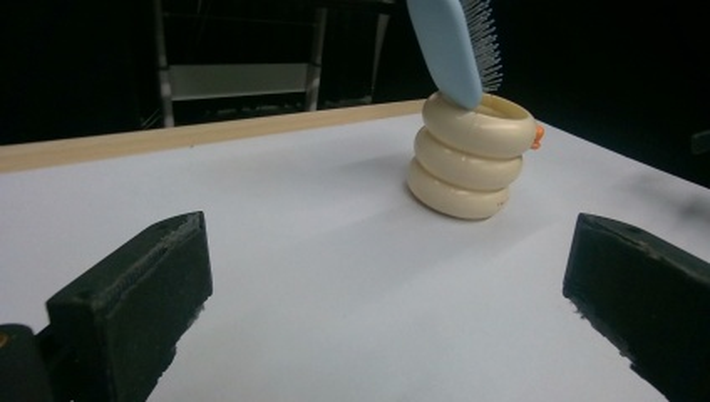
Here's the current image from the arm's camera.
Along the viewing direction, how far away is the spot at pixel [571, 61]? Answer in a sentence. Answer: Measured from the camera, the spot at pixel [571, 61] is 1037 millimeters away.
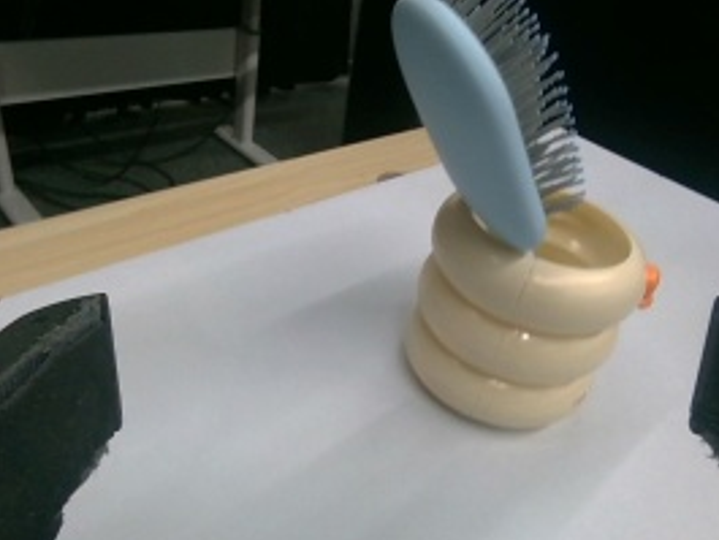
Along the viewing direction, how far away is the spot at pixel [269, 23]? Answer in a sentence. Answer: Measured from the camera, the spot at pixel [269, 23] is 2185 millimeters away.
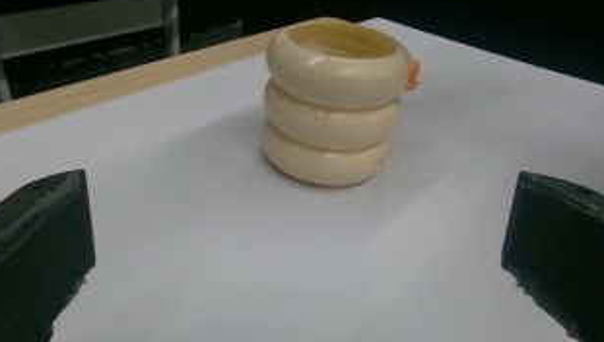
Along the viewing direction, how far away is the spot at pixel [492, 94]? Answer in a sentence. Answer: Measured from the camera, the spot at pixel [492, 94] is 512 millimeters away.
